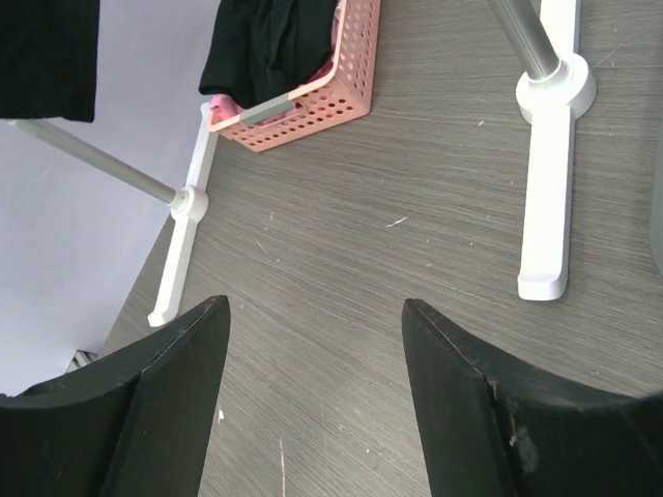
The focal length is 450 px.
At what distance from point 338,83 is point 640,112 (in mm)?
276

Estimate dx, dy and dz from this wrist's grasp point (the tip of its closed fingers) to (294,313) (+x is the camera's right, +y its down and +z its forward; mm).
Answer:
(-34, 52, 344)

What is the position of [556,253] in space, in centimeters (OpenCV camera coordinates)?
(16.5, 0.3, 33.0)

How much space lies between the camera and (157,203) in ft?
2.591

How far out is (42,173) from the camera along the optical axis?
2.154ft

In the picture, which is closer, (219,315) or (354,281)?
(219,315)

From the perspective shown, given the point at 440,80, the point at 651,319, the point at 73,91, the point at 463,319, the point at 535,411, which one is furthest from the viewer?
the point at 440,80

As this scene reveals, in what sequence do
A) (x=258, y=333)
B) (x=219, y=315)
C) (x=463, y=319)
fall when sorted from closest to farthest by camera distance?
(x=219, y=315) → (x=463, y=319) → (x=258, y=333)

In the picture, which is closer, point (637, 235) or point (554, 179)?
point (637, 235)

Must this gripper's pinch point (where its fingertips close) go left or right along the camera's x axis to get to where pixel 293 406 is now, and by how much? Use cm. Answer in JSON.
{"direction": "left", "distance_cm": 3.2}

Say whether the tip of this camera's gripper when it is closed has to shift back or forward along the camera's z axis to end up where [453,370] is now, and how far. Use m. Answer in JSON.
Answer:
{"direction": "back", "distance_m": 0.056}

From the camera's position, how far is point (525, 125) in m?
0.405

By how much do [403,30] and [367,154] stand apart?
0.170 m

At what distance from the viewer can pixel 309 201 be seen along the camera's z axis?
54.2 centimetres

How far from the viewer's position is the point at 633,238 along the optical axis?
1.058 feet

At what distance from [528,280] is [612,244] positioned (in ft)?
0.216

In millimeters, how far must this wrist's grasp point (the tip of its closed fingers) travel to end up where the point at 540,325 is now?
254

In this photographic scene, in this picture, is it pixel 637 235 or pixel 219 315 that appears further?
pixel 637 235

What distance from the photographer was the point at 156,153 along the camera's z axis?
0.764 metres

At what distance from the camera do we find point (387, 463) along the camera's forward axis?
37.2 centimetres

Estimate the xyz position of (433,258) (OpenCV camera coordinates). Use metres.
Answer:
(0.094, 0.009, 0.415)

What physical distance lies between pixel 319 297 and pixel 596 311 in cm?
25.7

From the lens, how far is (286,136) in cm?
58.9

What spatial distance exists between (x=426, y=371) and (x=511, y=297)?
27.1 centimetres

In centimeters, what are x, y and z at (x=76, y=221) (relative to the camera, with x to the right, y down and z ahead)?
(-41.0, -4.4, 70.6)

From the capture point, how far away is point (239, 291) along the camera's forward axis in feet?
1.846

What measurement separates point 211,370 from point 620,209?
33.0 centimetres
